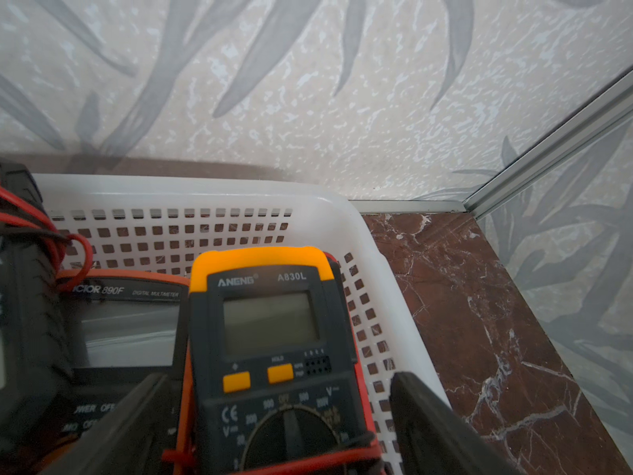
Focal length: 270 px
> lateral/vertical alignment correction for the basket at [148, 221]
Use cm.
9 to the left, then 2 up
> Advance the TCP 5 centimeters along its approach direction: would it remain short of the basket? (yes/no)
Yes.
